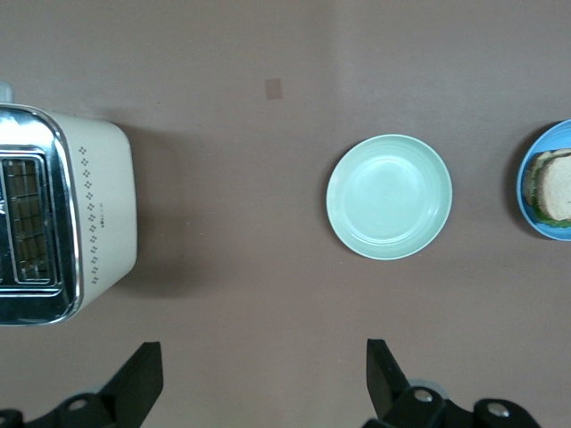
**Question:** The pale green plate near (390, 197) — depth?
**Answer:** 55.6 cm

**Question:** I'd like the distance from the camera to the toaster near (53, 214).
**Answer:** 37.2 cm

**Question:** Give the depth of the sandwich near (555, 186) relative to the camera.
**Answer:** 53.4 cm

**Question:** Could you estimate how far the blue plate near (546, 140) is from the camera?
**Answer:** 54.6 cm

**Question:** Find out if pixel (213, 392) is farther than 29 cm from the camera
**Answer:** Yes

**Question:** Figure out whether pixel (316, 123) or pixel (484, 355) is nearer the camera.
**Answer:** Pixel (316, 123)

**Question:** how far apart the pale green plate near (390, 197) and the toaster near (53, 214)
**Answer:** 45.8 cm

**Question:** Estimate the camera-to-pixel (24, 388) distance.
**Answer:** 60.7 cm

